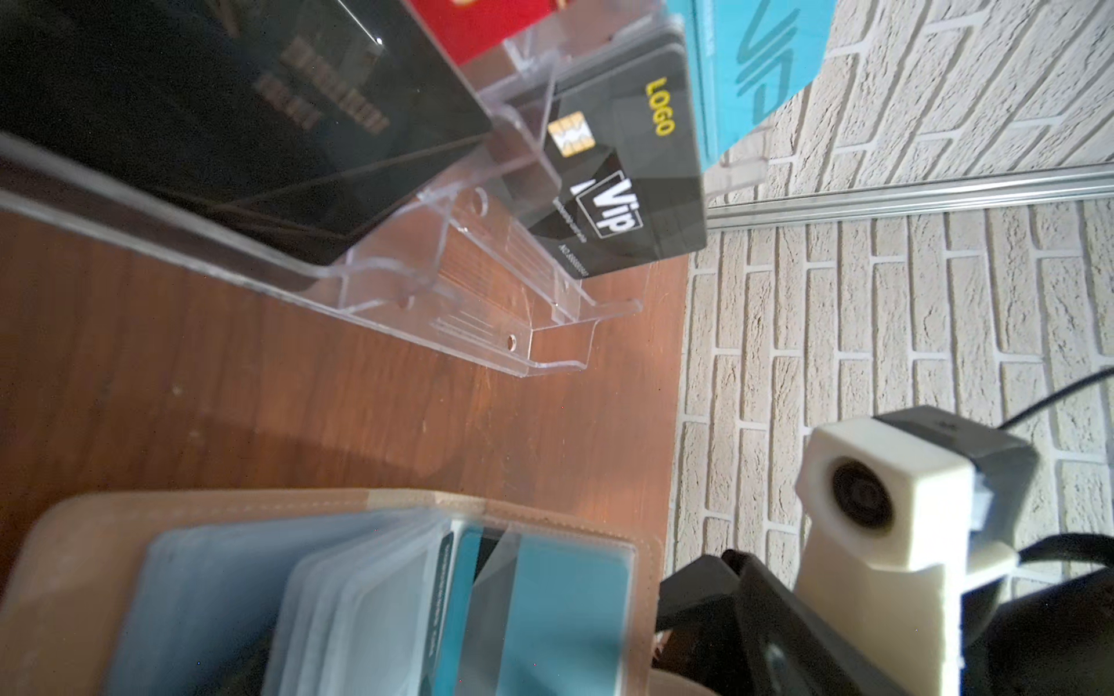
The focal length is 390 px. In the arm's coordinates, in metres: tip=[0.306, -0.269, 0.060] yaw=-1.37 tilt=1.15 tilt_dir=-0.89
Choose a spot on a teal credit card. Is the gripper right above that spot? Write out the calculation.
Teal credit card: at (756, 42)
Spot straight below the gripper: (390, 543)
Error right in the image: about 0.051 m
Error up in the image: about 0.140 m
Image right, in the arm's axes = (cos(yaw), sin(yaw)) = (cos(-1.37), sin(-1.37)) = (0.199, -0.980)
Image up, in the arm's axes = (-sin(yaw), cos(yaw)) = (0.980, 0.199)
Move = error right * image right + error up * image up = 0.051 * (0.199, -0.980) + 0.140 * (0.980, 0.199) = (0.147, -0.022) m
New position = tip + move = (0.306, -0.269) + (0.147, -0.022) = (0.453, -0.291) m
Distance to move = sqrt(0.147^2 + (-0.022)^2) = 0.149 m
Lined up (within 0.02 m)? 0.149 >= 0.02, so no
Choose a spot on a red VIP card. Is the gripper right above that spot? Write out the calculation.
Red VIP card: at (470, 25)
Spot straight below the gripper: (390, 543)
Error right in the image: about -0.024 m (measured in the arm's xy plane; from this camera angle, the point appears right of the landing spot)
Error up in the image: about 0.110 m
Image right, in the arm's axes = (cos(yaw), sin(yaw)) = (cos(-1.37), sin(-1.37)) = (0.199, -0.980)
Image up, in the arm's axes = (-sin(yaw), cos(yaw)) = (0.980, 0.199)
Move = error right * image right + error up * image up = -0.024 * (0.199, -0.980) + 0.110 * (0.980, 0.199) = (0.103, 0.045) m
New position = tip + move = (0.306, -0.269) + (0.103, 0.045) = (0.409, -0.224) m
Distance to move = sqrt(0.103^2 + 0.045^2) = 0.112 m
Lined up (within 0.02 m)? 0.112 >= 0.02, so no
